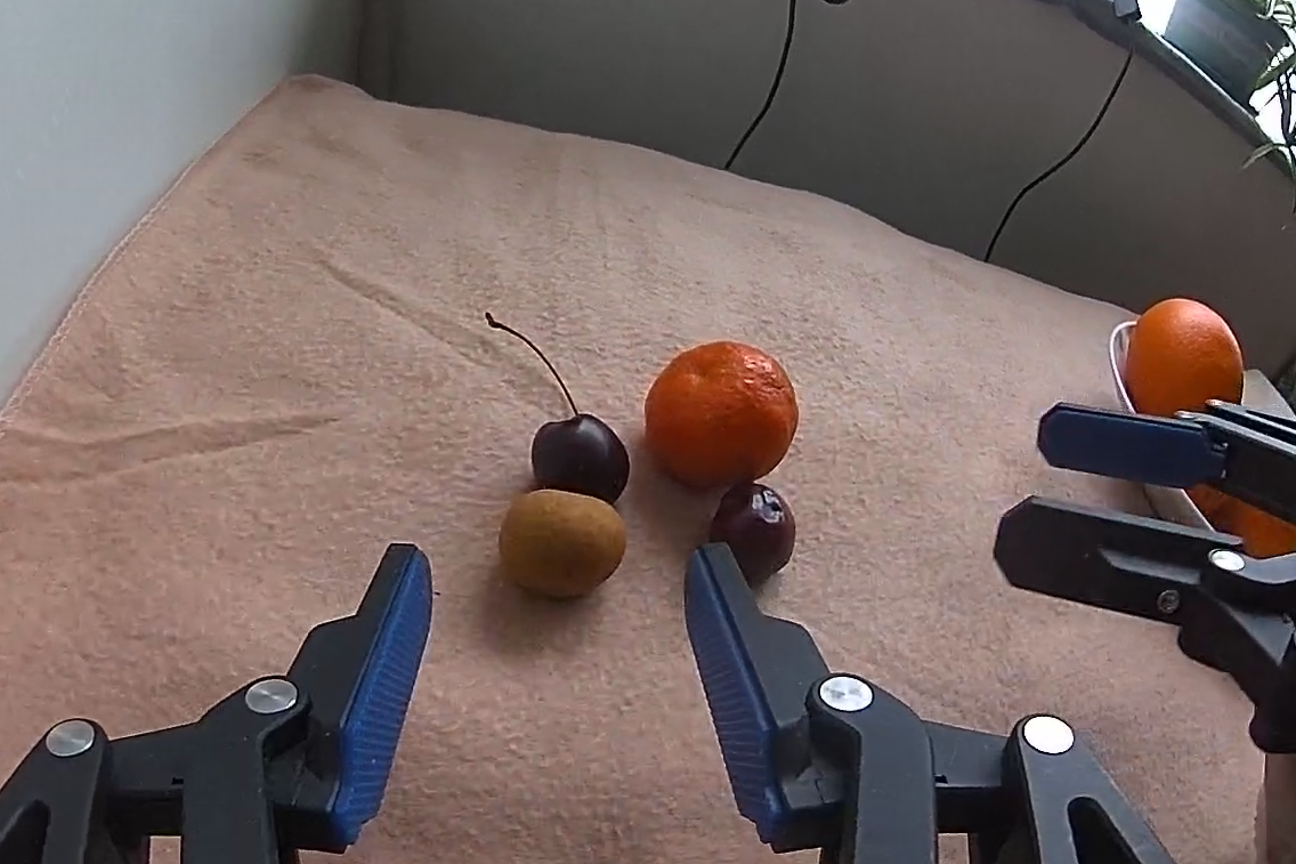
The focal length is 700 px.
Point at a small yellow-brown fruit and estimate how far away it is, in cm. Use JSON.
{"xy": [563, 541], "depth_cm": 14.6}
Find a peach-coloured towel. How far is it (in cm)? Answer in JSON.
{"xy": [277, 387], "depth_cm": 17.7}
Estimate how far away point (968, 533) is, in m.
0.19
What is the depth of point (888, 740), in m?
0.07
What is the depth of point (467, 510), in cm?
16.7
